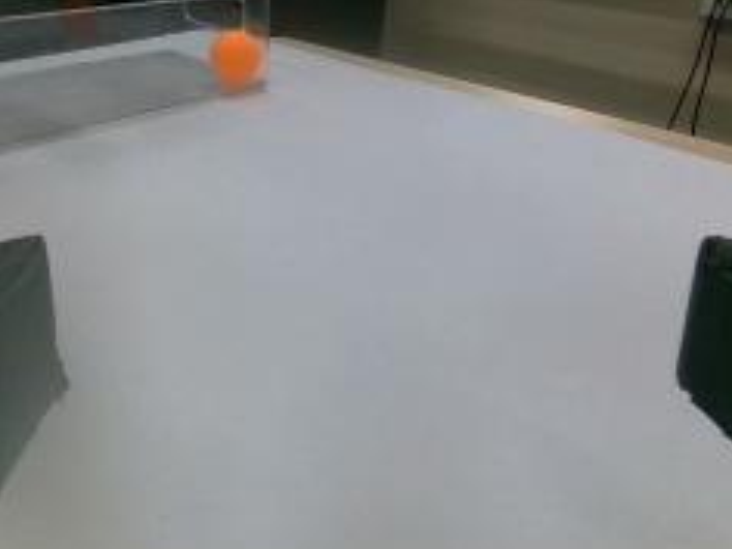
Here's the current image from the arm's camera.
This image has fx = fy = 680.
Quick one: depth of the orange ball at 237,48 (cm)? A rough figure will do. 49
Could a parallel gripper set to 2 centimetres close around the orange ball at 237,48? no
